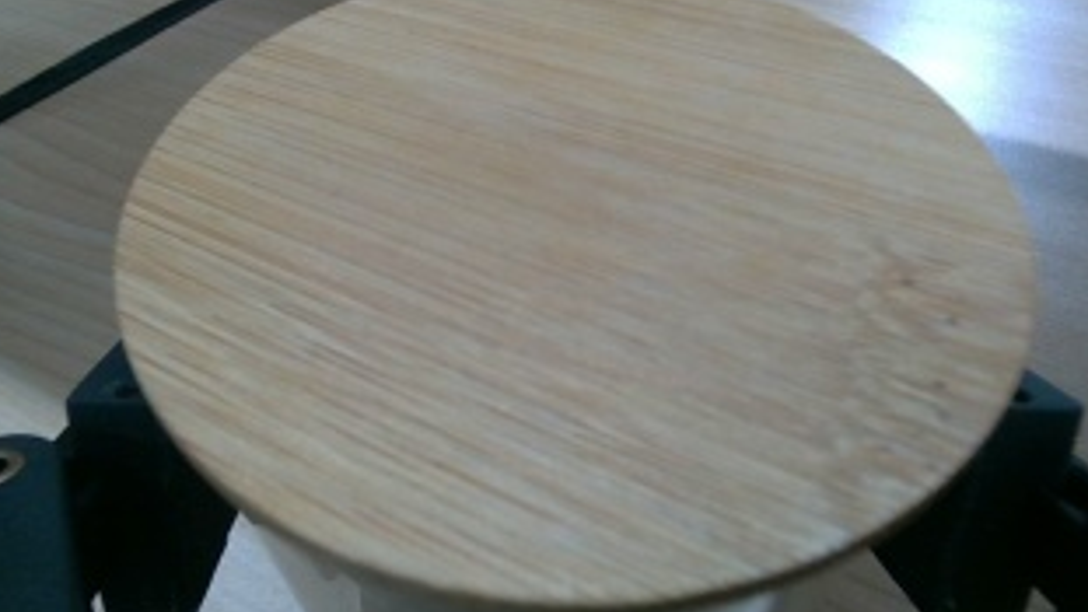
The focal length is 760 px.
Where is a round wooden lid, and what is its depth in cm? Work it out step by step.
Location: (575, 274)
Opposite edges: (117, 290), (1033, 290)
Apparent size = 1033 - 117 = 916 px
True size ≈ 8.4 cm
Depth = focal length * true size / apparent size = 760 * 8.4 / 916 = 7.0 cm
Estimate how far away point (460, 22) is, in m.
0.103
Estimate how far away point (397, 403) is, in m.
0.062
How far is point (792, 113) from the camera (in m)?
0.086
